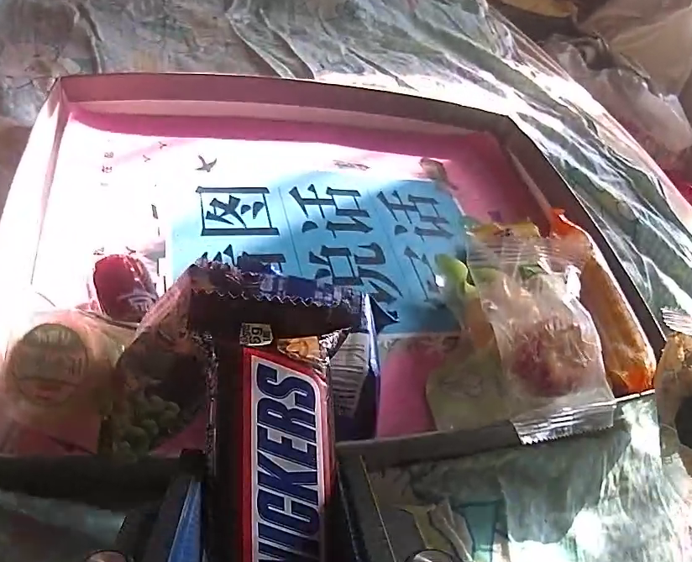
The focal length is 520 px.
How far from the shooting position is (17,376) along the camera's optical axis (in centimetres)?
13.4

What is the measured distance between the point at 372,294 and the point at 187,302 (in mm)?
121

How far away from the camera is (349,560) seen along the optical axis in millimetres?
87

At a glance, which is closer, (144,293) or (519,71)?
(144,293)

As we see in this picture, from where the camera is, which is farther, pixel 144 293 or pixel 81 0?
pixel 81 0

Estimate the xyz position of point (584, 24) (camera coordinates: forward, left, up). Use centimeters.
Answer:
(150.5, -84.6, 89.0)

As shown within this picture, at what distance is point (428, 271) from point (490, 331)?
0.187 feet

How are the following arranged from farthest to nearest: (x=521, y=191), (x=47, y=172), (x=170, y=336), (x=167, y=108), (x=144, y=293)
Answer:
1. (x=521, y=191)
2. (x=167, y=108)
3. (x=47, y=172)
4. (x=144, y=293)
5. (x=170, y=336)

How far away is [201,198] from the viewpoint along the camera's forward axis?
24.9 centimetres

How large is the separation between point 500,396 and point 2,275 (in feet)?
0.66

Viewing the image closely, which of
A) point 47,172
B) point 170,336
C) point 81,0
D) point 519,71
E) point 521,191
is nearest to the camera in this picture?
point 170,336

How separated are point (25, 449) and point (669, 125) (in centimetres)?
153.7

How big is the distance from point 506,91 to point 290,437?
49.5 cm

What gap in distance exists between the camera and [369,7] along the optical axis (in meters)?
0.55

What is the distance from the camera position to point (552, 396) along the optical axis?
0.589 ft

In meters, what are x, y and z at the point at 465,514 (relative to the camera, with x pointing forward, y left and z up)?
(0.179, -0.048, -0.086)

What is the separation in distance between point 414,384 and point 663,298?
0.784 feet

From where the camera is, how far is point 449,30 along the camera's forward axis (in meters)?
0.59

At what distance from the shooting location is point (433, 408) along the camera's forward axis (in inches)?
7.83

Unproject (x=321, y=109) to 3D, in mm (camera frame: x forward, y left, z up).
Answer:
(318, 14, 109)

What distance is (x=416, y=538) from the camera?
86 millimetres

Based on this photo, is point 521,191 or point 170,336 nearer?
point 170,336

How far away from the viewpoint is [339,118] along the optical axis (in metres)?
0.33
